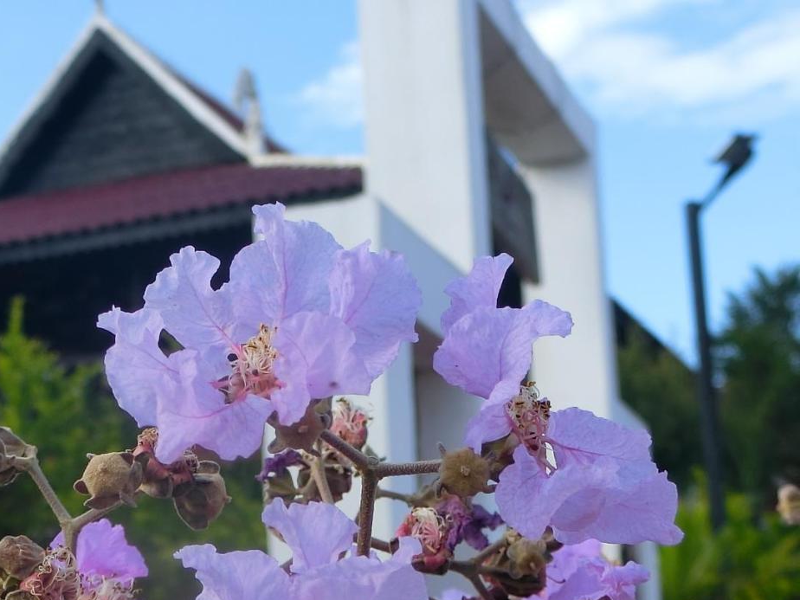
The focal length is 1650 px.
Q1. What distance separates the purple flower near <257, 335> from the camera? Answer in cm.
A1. The camera is separated from the purple flower near <257, 335> by 32.8 cm.

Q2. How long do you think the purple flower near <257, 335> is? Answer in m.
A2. The estimate for the length of the purple flower near <257, 335> is 0.062 m.

